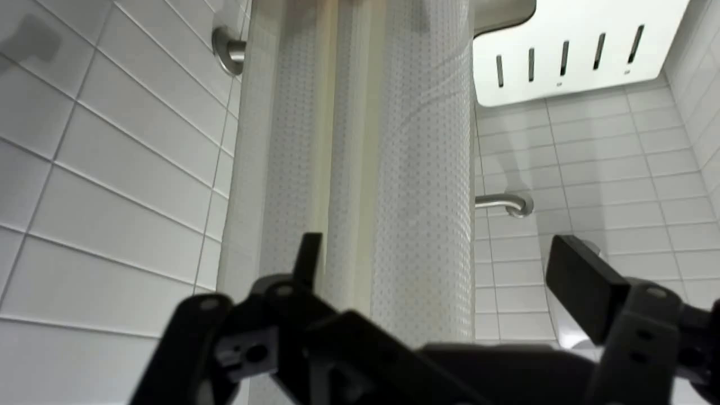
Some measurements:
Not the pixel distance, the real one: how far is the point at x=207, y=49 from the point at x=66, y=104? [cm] roughly 25.2 centimetres
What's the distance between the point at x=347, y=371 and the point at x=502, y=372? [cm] approx 3.3 centimetres
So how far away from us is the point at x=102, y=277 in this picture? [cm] 44.3 centimetres or so.
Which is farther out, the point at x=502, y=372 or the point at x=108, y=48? The point at x=108, y=48.
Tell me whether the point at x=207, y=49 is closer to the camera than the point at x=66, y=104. No.
